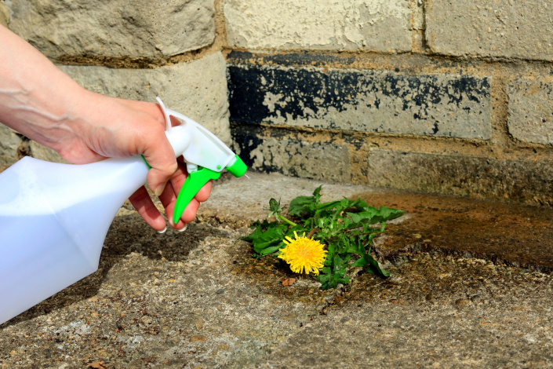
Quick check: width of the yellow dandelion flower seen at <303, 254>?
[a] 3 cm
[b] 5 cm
[a]
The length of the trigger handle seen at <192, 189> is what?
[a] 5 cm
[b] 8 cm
[a]
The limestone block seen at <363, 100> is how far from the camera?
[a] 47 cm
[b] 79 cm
[b]
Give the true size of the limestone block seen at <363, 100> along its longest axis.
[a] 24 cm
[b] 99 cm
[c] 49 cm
[a]
